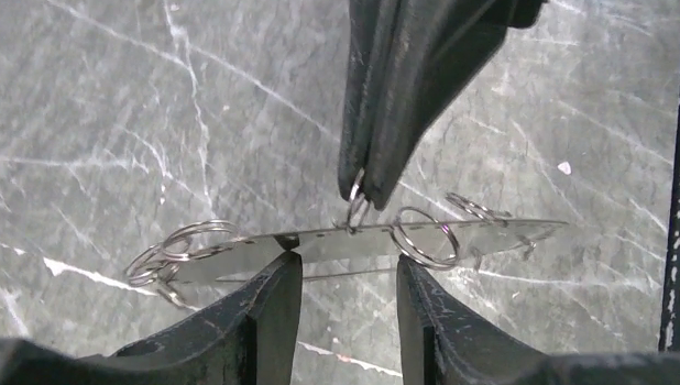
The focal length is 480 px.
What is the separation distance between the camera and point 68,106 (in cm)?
43.8

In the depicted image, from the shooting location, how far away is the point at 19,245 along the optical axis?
15.07 inches

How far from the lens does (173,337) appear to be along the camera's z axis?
83 millimetres

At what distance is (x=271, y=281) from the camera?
11.5 centimetres

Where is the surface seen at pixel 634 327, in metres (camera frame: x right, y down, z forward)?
(0.184, 0.084, 0.282)

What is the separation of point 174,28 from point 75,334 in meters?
0.284

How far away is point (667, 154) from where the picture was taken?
1.071ft

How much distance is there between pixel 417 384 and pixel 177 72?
0.405 metres

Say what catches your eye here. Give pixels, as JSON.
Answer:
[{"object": "keyring", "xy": [453, 245]}]

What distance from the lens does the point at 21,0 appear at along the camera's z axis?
0.513 m

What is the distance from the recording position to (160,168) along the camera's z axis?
1.289ft

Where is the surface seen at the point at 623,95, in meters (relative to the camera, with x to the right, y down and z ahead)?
(0.218, -0.075, 0.353)

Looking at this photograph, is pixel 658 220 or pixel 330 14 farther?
pixel 330 14

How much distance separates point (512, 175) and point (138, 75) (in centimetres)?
33.7

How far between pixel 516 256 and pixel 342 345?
131 millimetres

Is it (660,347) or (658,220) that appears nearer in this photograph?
(660,347)

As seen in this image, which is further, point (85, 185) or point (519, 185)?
point (85, 185)

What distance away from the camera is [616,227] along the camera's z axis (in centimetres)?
31.1
